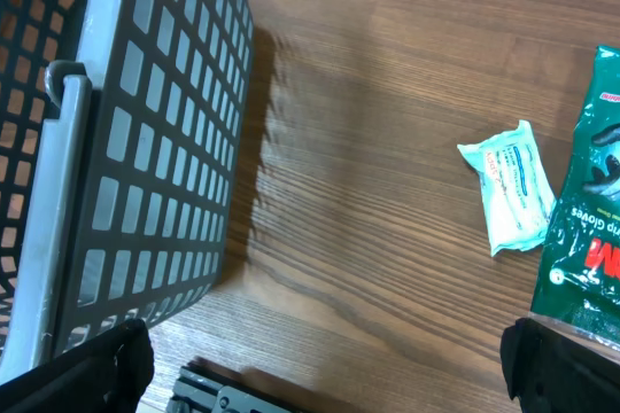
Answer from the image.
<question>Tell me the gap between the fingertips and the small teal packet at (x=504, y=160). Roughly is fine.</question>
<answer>0.33 meters from the fingertips.</answer>
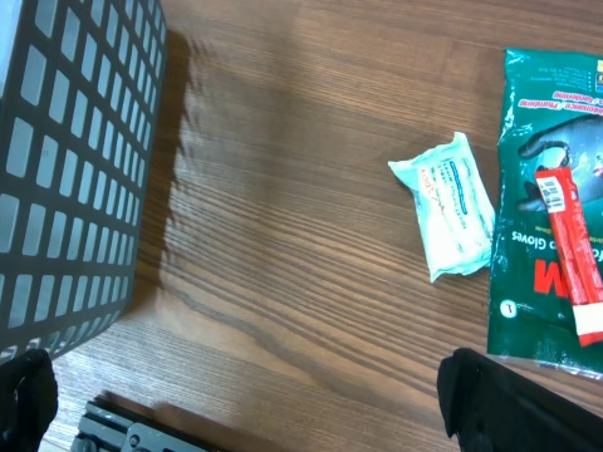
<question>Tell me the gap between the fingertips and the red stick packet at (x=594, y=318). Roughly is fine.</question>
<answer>0.39 meters from the fingertips.</answer>
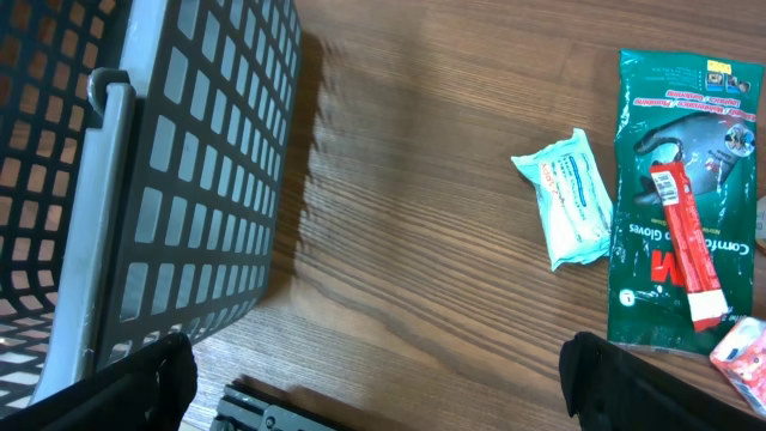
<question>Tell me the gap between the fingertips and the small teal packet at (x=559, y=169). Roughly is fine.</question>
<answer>0.32 meters from the fingertips.</answer>
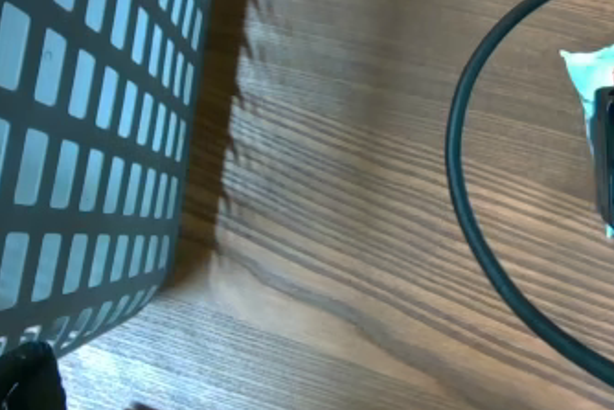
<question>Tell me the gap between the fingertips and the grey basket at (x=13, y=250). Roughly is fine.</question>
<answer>0.16 meters from the fingertips.</answer>
